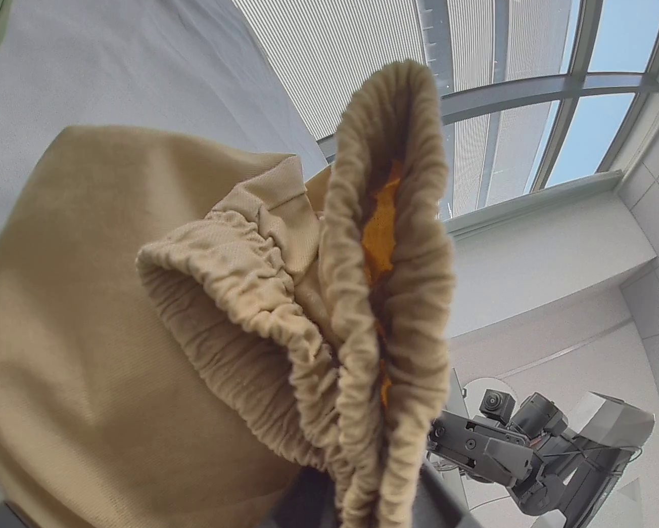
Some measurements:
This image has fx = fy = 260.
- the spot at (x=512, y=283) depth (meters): 1.772
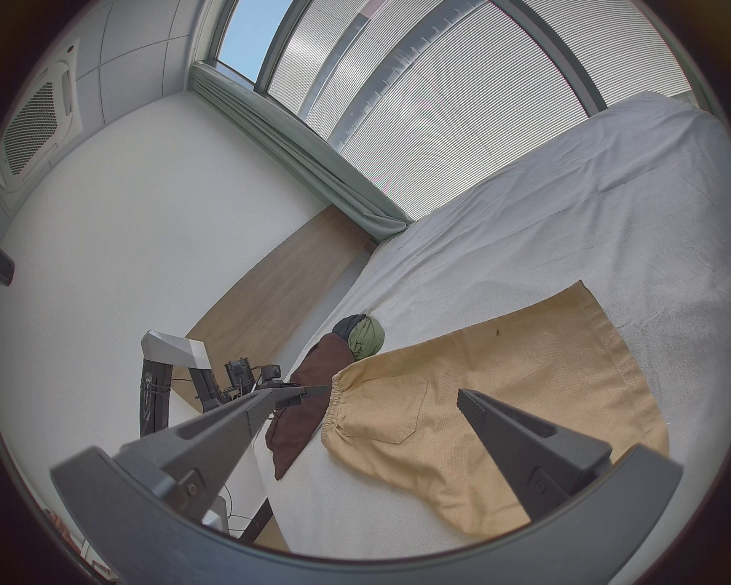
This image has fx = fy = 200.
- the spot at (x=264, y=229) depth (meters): 1.083
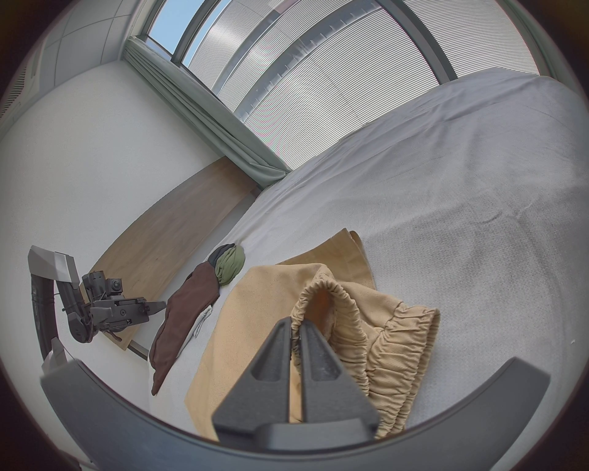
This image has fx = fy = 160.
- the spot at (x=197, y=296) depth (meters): 0.392
